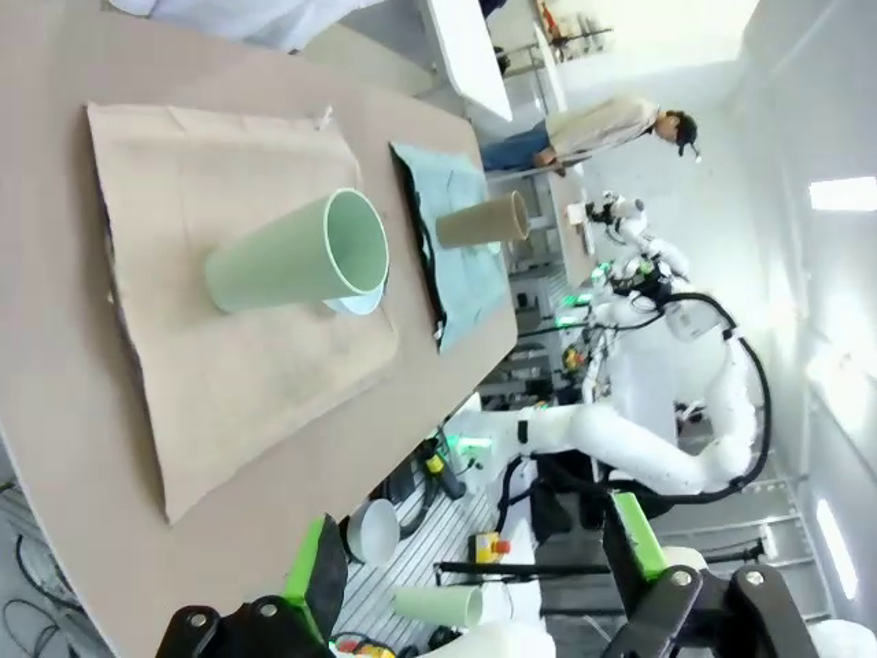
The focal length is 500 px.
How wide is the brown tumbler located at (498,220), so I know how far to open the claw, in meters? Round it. Approx. 0.07 meters.
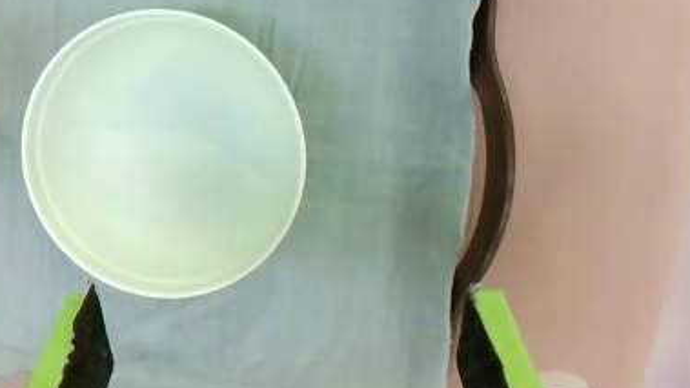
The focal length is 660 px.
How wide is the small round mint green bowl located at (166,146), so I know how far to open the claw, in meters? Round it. Approx. 0.11 meters.
